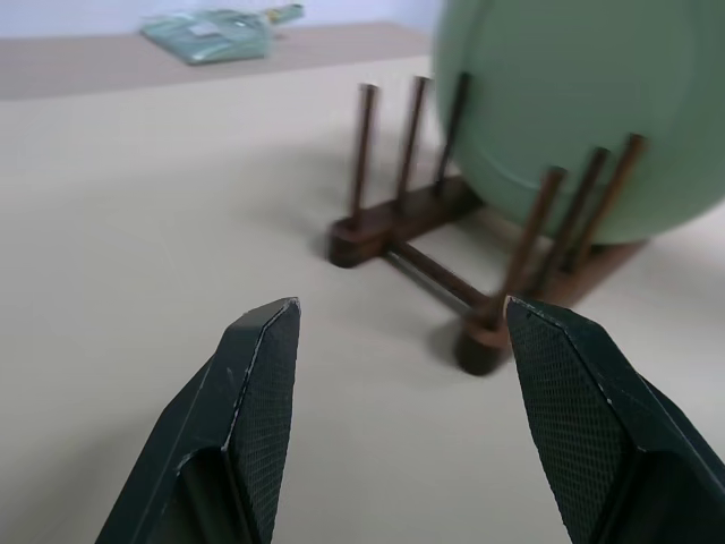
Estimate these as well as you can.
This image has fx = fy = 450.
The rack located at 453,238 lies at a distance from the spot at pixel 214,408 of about 25 centimeters.
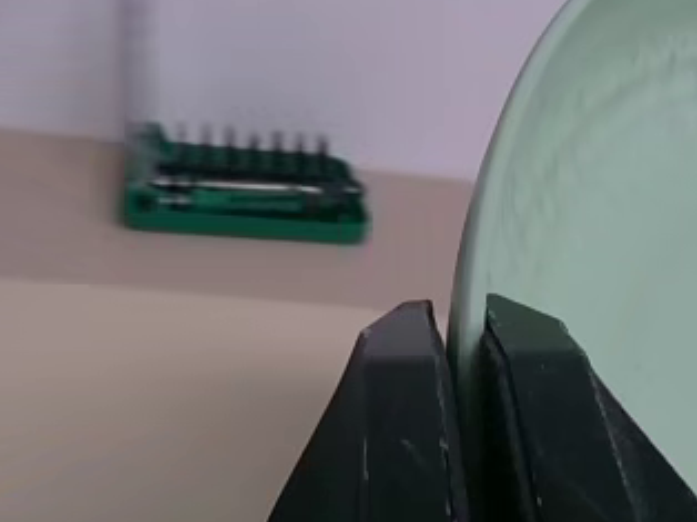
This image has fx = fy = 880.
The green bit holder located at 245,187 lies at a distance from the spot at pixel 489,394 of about 50 centimeters.
